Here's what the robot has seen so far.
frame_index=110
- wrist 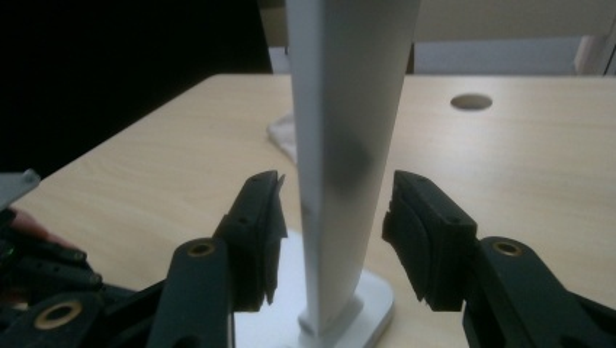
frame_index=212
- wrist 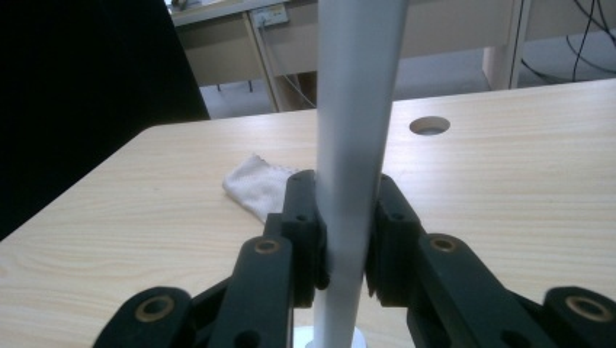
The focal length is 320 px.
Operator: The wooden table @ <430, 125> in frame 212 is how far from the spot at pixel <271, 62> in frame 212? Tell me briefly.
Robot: Close to 1444 mm.
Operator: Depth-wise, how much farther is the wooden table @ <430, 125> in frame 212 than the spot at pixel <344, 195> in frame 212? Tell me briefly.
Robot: by 363 mm
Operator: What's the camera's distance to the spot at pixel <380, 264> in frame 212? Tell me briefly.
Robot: 79 mm, roughly.
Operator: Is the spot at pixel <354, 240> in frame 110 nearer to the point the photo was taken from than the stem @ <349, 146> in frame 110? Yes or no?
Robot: No
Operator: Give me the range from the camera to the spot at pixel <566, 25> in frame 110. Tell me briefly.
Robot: I'd say 1262 mm.
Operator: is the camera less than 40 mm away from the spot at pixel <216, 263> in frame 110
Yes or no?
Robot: No
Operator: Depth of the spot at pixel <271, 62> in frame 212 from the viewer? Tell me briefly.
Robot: Looks like 1718 mm.
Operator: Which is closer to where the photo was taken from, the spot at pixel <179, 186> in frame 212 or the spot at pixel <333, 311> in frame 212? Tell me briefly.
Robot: The spot at pixel <333, 311> in frame 212 is closer to the camera.
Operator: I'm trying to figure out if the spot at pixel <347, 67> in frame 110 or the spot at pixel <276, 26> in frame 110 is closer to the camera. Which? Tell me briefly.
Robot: The spot at pixel <347, 67> in frame 110 is nearer.
